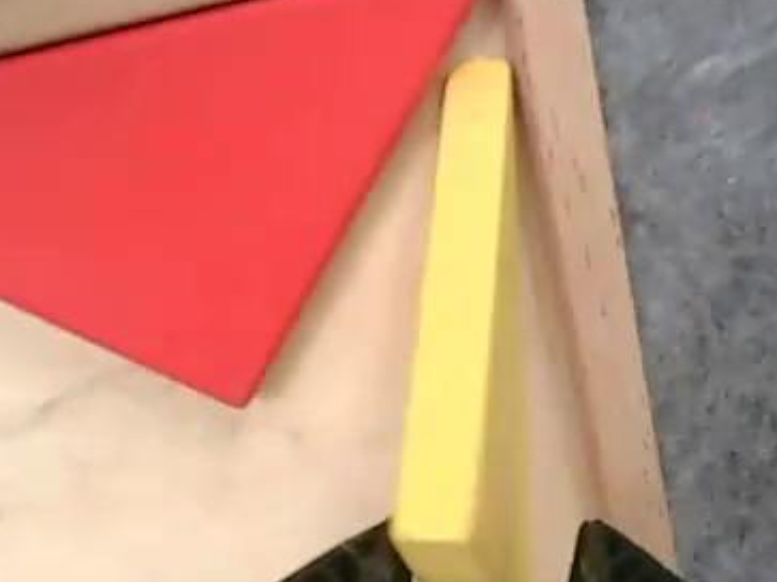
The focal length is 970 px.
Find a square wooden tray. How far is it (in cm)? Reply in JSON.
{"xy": [576, 206], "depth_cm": 14.7}
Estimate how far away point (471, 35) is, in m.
0.141
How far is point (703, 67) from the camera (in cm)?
15.2
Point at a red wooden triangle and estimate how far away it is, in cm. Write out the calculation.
Location: (153, 165)
Edges: (130, 28), (218, 399)
Span in the image = √((218 − 130)² + (399 − 28)²) = 381 px
True span ≈ 5.0 cm
Distance = focal length × true span ÷ span in the image = 970 × 5.0 ÷ 381 = 12.7 cm
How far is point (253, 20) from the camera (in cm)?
12.7
